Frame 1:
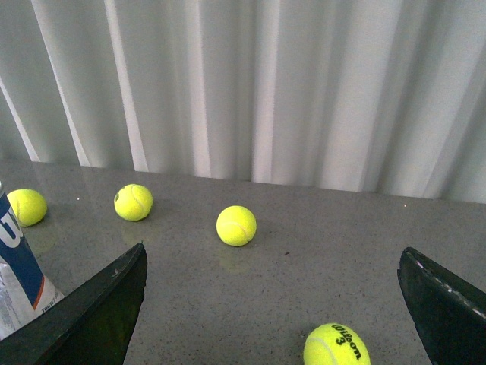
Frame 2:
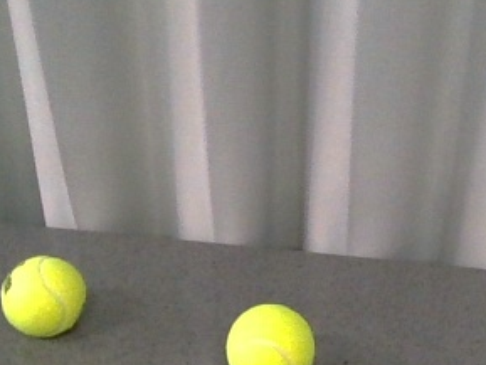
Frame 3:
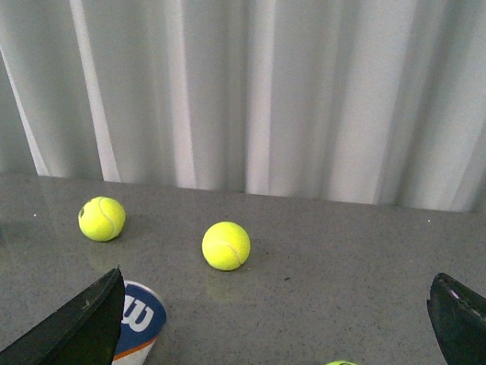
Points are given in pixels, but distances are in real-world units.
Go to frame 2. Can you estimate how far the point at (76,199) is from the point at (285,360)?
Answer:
33.3 cm.
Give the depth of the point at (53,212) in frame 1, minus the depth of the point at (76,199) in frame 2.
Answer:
-12.7 cm.
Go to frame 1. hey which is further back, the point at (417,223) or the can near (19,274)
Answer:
The point at (417,223).
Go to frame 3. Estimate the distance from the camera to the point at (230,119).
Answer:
65.4 cm.
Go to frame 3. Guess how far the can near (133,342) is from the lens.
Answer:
36.5 cm.
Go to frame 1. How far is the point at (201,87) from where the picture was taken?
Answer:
59.4 cm.
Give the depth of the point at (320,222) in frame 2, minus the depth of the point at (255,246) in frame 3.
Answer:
12.2 cm.
